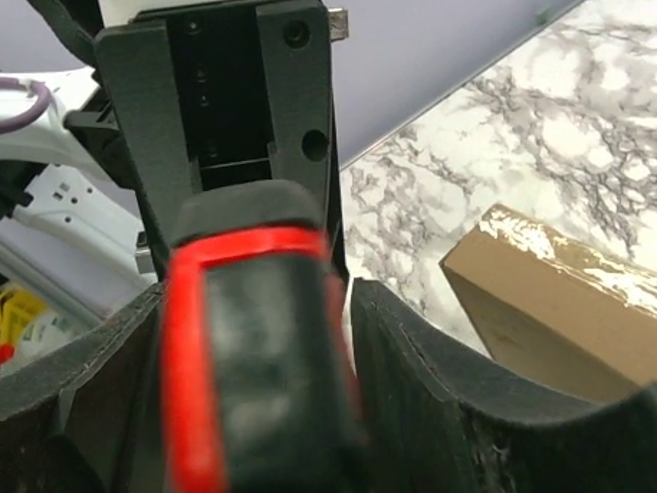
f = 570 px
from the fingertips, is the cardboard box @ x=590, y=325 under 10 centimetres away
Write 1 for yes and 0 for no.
0
